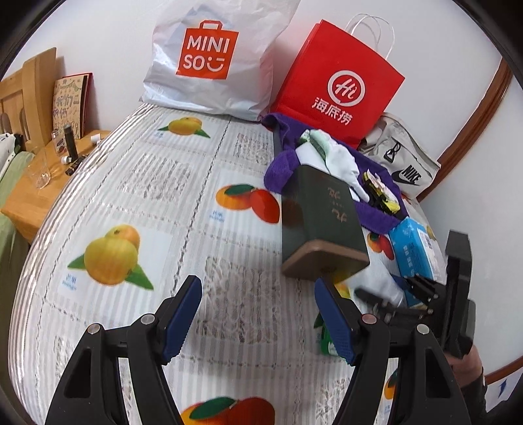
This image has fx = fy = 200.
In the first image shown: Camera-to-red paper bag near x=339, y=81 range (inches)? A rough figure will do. 12 in
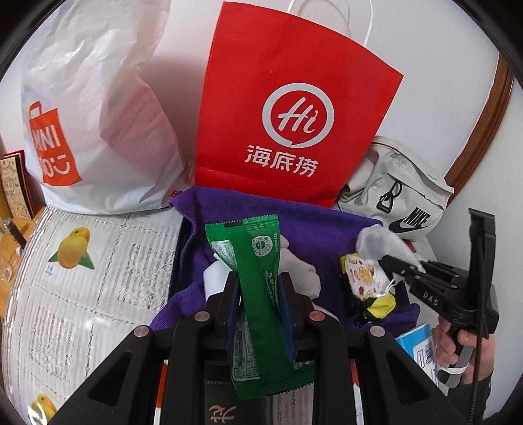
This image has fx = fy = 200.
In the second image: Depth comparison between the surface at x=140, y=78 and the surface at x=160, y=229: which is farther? The surface at x=160, y=229
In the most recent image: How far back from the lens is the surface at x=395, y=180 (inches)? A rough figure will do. 11 in
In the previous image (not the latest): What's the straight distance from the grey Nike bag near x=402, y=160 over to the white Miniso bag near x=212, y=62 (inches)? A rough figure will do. 20 in
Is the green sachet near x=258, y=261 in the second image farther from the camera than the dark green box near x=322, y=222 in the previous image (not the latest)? No
